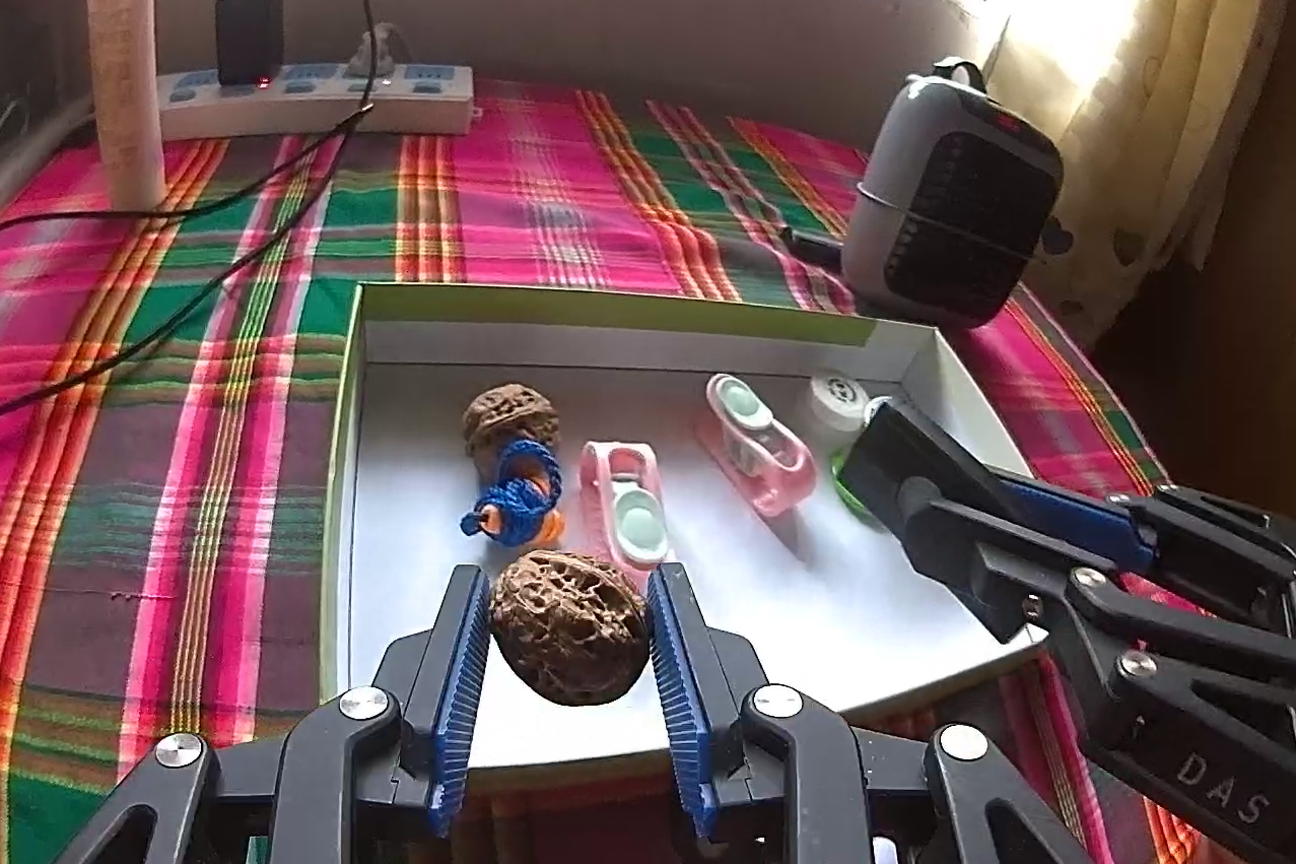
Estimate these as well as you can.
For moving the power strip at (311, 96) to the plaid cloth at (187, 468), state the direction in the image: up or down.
down
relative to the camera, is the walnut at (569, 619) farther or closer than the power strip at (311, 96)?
closer
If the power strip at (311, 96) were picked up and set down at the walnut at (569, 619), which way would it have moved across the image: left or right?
right
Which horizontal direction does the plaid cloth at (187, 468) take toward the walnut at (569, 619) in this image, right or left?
right
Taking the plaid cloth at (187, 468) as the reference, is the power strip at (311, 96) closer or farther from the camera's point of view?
farther
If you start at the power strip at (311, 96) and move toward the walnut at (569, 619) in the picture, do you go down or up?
down
